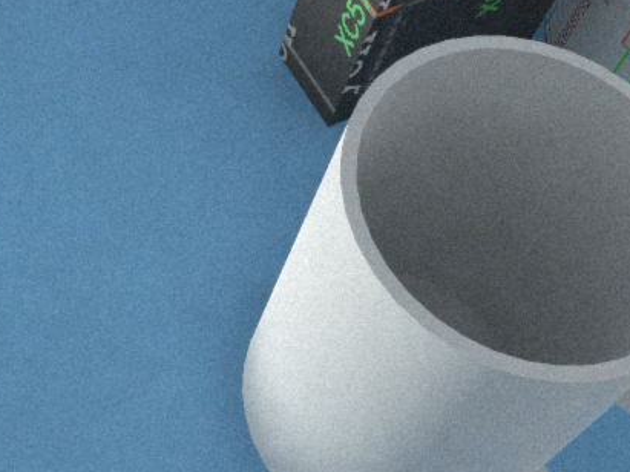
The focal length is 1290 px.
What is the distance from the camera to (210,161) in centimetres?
34.2

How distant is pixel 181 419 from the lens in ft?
1.006

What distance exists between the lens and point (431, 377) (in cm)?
22.8

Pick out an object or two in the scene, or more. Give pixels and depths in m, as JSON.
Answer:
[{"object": "mug", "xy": [521, 265], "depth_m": 0.308}]

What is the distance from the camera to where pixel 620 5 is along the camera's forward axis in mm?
344

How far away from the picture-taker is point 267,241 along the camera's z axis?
0.334 metres

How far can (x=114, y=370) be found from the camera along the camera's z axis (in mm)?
308

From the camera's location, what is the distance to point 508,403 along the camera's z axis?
228 millimetres
